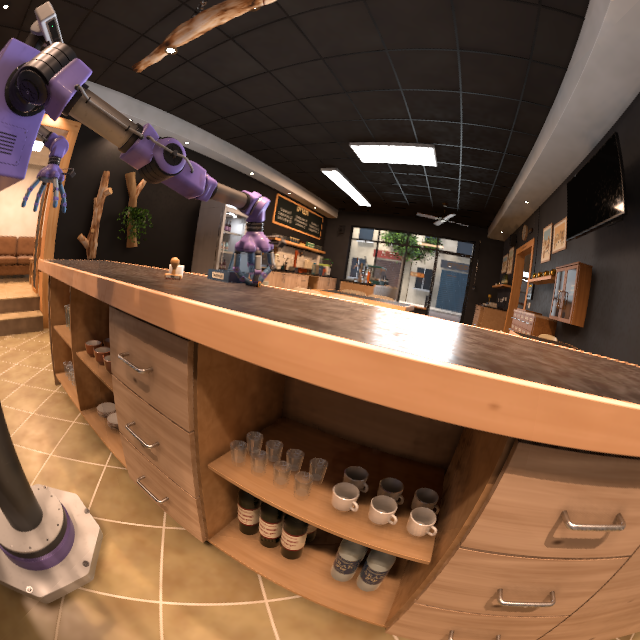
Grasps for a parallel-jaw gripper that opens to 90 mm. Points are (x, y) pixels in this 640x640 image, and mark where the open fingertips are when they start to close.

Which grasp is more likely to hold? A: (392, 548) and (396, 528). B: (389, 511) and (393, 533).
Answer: B

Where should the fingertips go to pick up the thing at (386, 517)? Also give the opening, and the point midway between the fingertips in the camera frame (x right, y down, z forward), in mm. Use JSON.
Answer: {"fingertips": [[366, 509], [387, 526]], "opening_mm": 69, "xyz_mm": [126, 438, 517]}

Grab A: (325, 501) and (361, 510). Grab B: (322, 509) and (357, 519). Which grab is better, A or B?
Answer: A

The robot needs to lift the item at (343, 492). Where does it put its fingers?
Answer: [[327, 495], [360, 503]]

